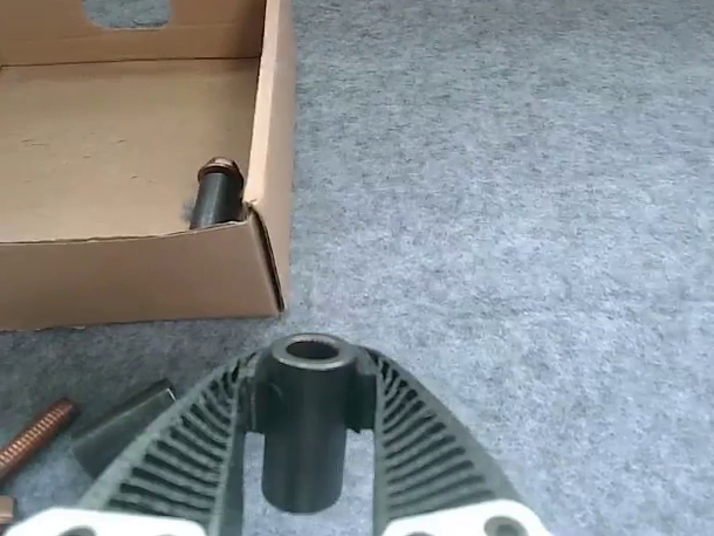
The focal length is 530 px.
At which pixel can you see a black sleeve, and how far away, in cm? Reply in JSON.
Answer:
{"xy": [303, 451], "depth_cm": 11.4}

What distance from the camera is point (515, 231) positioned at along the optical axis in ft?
0.771

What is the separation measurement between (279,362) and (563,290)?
0.148m

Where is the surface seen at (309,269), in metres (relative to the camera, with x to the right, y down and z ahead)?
(-0.020, 0.001, 0.224)

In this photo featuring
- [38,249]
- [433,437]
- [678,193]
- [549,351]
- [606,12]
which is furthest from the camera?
[606,12]

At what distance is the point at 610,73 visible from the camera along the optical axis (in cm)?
30.9

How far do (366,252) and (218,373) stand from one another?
0.125 m

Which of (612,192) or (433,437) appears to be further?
(612,192)

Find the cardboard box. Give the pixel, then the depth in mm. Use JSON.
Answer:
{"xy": [128, 276], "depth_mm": 175}

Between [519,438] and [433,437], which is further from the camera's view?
[519,438]

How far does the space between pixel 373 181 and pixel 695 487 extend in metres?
0.174

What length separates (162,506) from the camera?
0.260 ft

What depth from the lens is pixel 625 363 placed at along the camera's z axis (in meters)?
0.198

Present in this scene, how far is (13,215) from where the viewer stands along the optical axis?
0.246 meters

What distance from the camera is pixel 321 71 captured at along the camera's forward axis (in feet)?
1.012

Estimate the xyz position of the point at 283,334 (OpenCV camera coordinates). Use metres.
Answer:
(-0.029, 0.026, 0.208)

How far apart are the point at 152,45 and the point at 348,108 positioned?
0.122 m

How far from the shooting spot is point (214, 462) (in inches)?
3.51

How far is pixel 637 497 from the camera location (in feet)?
0.556
